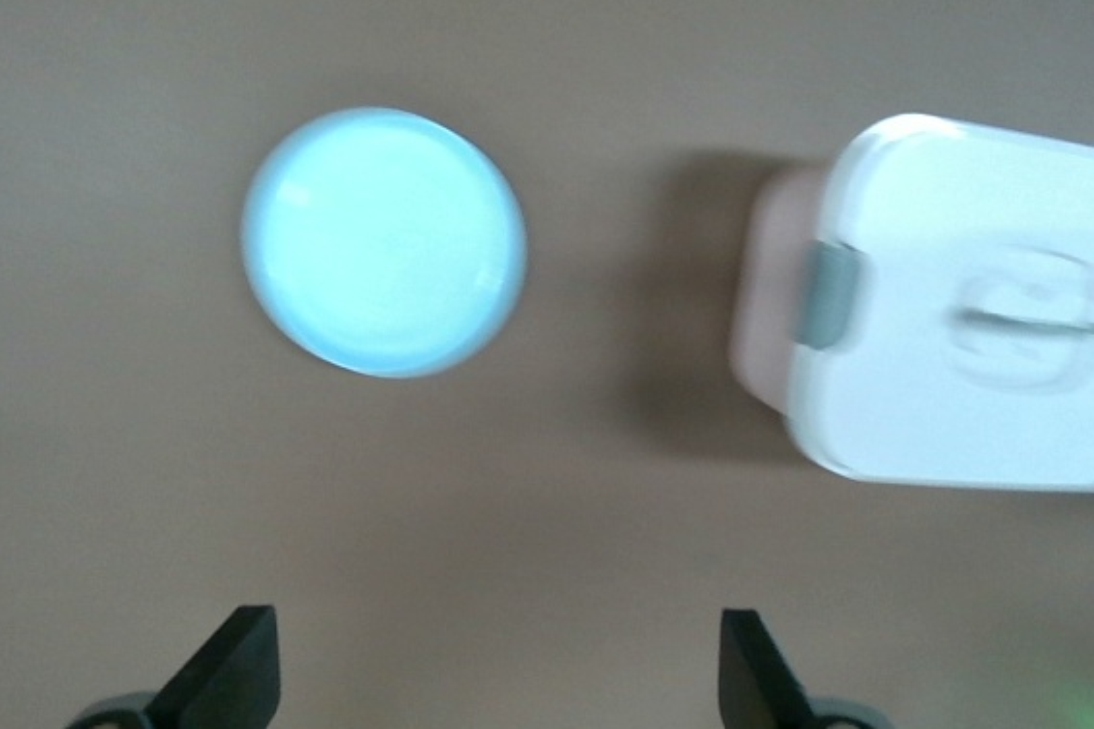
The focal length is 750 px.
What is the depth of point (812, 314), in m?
0.467
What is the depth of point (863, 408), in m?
0.493
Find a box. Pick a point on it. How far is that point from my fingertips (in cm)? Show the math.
Where the fingertips would meet: at (498, 651), depth ≈ 16.4 cm
Box: at (965, 302), depth ≈ 49.6 cm
Ahead = object depth - fingertip depth = 49.6 - 16.4 = 33.2 cm
Right of the fingertips ≈ 29.0 cm
Down from the fingertips ≈ -10.6 cm
Straight-line distance = √(ahead² + right² + down²) = √(33.2² + 29.0² + (-10.6)²) = 45.3 cm
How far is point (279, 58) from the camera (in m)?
0.507
